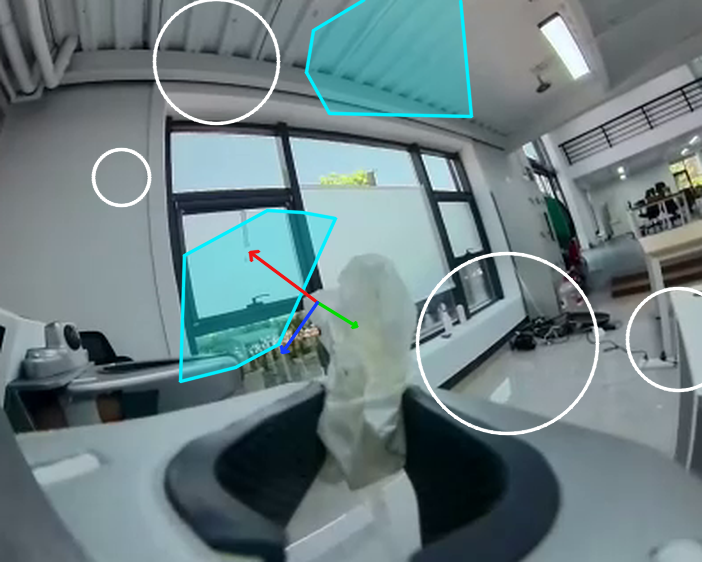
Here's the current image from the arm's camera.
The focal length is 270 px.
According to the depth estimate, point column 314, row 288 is 2.0 metres from the camera.
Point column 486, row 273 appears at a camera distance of 3.4 metres.
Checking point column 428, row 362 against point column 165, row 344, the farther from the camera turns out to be point column 428, row 362.
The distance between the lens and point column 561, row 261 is 3.0 metres.
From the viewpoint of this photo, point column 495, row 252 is 3.3 metres away.
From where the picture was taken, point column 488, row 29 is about 1.6 metres away.
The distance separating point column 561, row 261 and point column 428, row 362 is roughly 2.6 metres.
